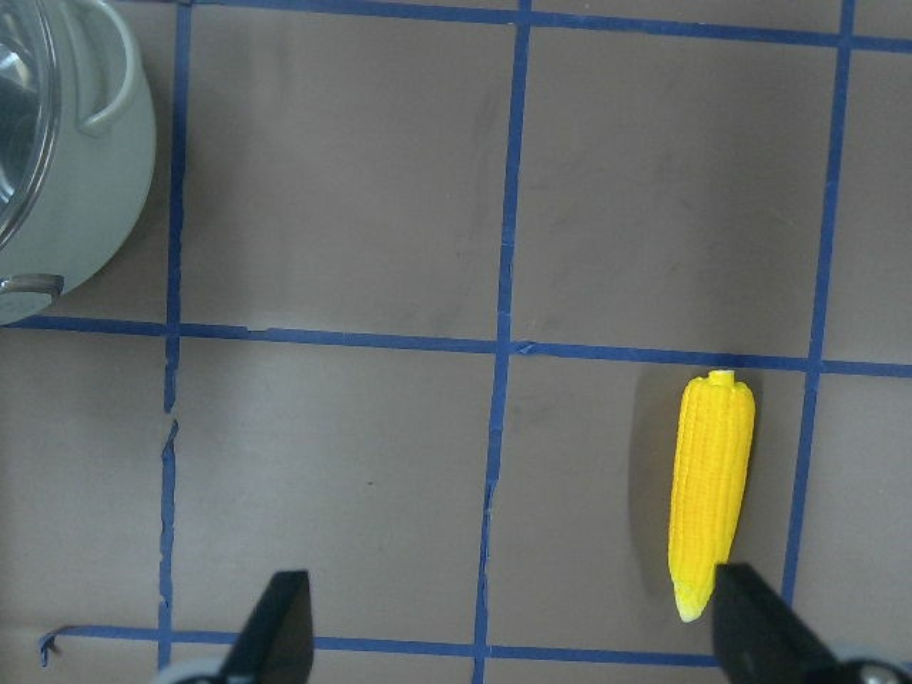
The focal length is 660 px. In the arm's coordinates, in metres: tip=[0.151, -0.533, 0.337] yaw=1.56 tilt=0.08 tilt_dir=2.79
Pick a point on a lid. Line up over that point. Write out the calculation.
Lid: pixel (17, 148)
Spot straight below the gripper: (467, 409)
Gap right in the image ≈ -0.292 m
Gap up in the image ≈ 0.186 m
Image right, in the arm's axes = (cos(yaw), sin(yaw)) = (cos(1.56), sin(1.56)) = (0.011, 1.000)
Image up, in the arm's axes = (-sin(yaw), cos(yaw)) = (-1.000, 0.011)
Move = gap right × image right + gap up × image up = -0.292 × (0.011, 1.000) + 0.186 × (-1.000, 0.011) = (-0.189, -0.290) m
Target = tip + move = (0.151, -0.533) + (-0.189, -0.290) = (-0.038, -0.823) m
Distance to move = √((-0.189)² + (-0.290)²) = 0.346 m
Lined up already (within 0.02 m)? 0.346 ≥ 0.02, so no
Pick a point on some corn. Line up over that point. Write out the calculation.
Corn: pixel (717, 405)
Spot straight below the gripper: (467, 409)
Gap right in the image ≈ 0.172 m
Gap up in the image ≈ 0.005 m
Image right, in the arm's axes = (cos(yaw), sin(yaw)) = (cos(1.56), sin(1.56)) = (0.011, 1.000)
Image up, in the arm's axes = (-sin(yaw), cos(yaw)) = (-1.000, 0.011)
Move = gap right × image right + gap up × image up = 0.172 × (0.011, 1.000) + 0.005 × (-1.000, 0.011) = (-0.003, 0.172) m
Target = tip + move = (0.151, -0.533) + (-0.003, 0.172) = (0.148, -0.361) m
Distance to move = √((-0.003)² + 0.172²) = 0.172 m
Lined up already (within 0.02 m)? 0.172 ≥ 0.02, so no
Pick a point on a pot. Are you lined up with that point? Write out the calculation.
Pot: pixel (77, 121)
Spot straight below the gripper: (467, 409)
Gap right in the image ≈ -0.211 m
Gap up in the image ≈ 0.178 m
Image right, in the arm's axes = (cos(yaw), sin(yaw)) = (cos(1.56), sin(1.56)) = (0.011, 1.000)
Image up, in the arm's axes = (-sin(yaw), cos(yaw)) = (-1.000, 0.011)
Move = gap right × image right + gap up × image up = -0.211 × (0.011, 1.000) + 0.178 × (-1.000, 0.011) = (-0.180, -0.209) m
Target = tip + move = (0.151, -0.533) + (-0.180, -0.209) = (-0.029, -0.742) m
Distance to move = √((-0.180)² + (-0.209)²) = 0.276 m
Lined up (within 0.02 m)? 0.276 ≥ 0.02, so no
